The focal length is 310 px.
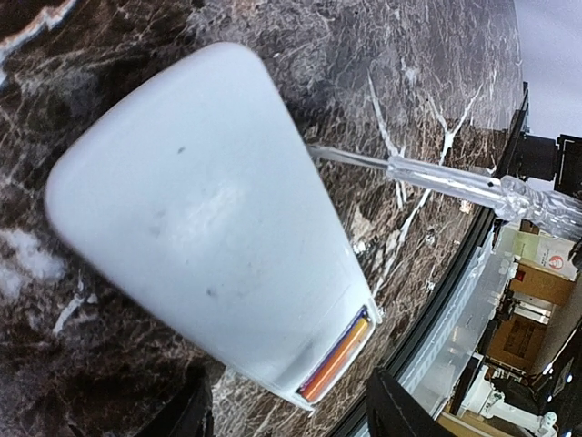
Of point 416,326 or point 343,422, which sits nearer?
point 343,422

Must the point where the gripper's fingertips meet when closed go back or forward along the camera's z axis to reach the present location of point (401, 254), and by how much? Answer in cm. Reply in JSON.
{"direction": "forward", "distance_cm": 7.3}

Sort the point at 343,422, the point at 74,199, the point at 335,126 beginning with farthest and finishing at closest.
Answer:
the point at 343,422 → the point at 335,126 → the point at 74,199

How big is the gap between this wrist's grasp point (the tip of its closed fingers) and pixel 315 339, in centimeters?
1.8

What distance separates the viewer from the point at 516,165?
0.353 meters

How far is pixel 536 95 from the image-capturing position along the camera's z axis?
43.7 centimetres

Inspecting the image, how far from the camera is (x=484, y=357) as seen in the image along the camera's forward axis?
0.667 meters

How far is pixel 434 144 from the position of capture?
0.164m

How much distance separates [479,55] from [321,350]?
0.260 m

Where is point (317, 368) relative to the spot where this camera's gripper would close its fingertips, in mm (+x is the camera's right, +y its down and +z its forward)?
(11, 2, 17)

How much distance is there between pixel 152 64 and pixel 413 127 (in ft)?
0.414

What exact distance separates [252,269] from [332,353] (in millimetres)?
62

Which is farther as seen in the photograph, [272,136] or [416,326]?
[416,326]

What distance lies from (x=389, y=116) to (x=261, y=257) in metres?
0.092

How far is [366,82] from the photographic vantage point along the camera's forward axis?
112 mm

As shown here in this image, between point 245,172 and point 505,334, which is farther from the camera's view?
point 505,334

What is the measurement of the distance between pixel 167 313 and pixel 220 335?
1.6 cm

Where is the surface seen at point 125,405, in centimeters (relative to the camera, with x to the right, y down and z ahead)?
(-4.8, 5.7, 7.5)

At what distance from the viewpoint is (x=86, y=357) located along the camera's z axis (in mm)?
65

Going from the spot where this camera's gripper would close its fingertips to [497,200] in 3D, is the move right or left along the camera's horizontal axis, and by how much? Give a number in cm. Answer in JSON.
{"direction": "right", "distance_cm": 5.6}

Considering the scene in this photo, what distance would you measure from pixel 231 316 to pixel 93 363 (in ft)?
0.137

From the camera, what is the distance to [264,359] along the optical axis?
0.085 metres

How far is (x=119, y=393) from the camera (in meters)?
0.073

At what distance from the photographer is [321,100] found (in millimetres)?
98

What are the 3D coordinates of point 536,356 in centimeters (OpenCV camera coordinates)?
(406.9, 219.1, 351.0)

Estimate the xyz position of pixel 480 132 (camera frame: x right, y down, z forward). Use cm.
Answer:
(17.4, -7.7, 23.0)

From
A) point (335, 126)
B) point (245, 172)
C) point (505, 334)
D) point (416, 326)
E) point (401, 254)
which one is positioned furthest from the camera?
point (505, 334)
